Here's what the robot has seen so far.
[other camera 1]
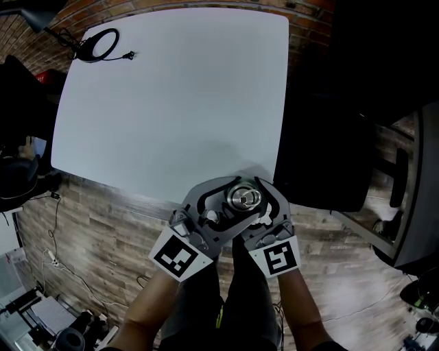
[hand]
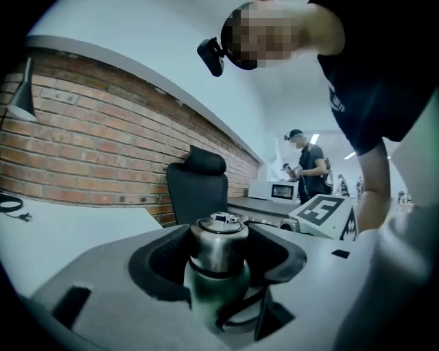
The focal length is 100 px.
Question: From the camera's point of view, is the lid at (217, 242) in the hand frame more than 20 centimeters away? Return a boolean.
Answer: False

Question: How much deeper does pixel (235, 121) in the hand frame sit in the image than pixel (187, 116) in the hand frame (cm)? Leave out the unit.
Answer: 30.8

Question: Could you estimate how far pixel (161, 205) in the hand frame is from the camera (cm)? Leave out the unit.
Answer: 54.9

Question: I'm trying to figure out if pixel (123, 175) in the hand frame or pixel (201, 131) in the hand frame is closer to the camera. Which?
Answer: pixel (123, 175) in the hand frame

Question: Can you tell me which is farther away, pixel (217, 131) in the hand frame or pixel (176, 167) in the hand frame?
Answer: pixel (217, 131) in the hand frame

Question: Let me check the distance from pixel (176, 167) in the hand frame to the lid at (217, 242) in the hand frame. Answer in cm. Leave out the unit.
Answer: 55.1

